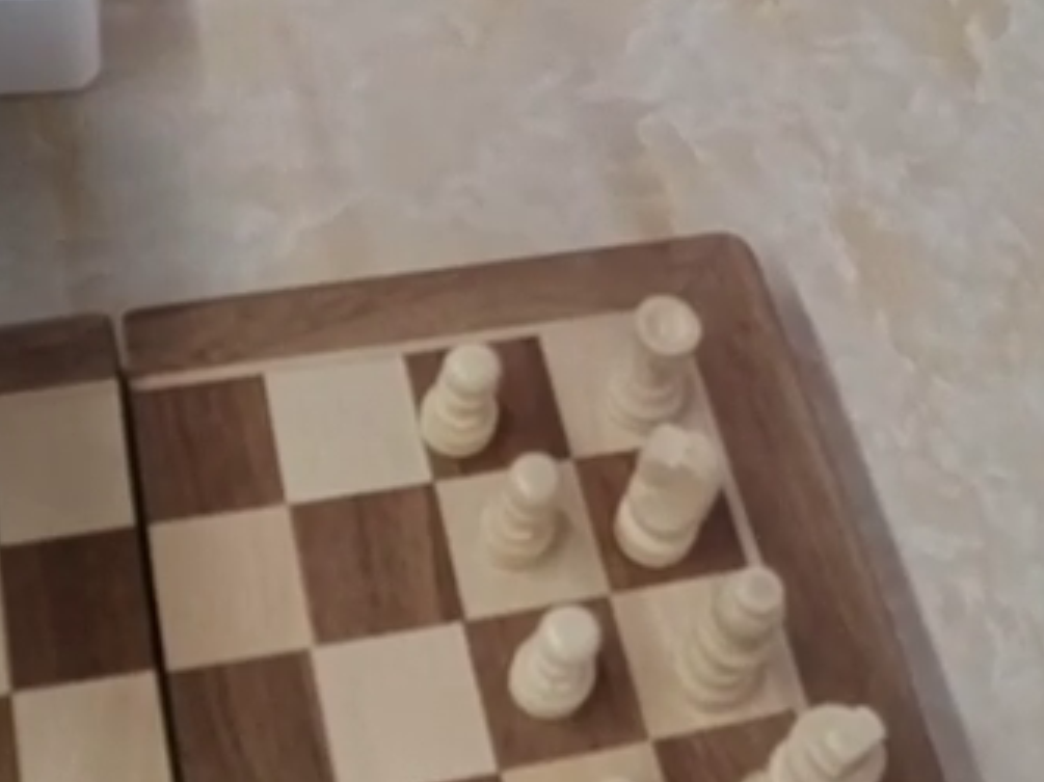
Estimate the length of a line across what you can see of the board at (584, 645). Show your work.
Physical span: about 14.5 cm
Endpoints: (170, 700), (890, 606)
Span in pixels = sqrt((890 - 170)^2 + (700 - 606)^2) = 726 px
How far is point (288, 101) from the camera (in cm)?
40.7
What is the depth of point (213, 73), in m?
0.41
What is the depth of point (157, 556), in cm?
30.4
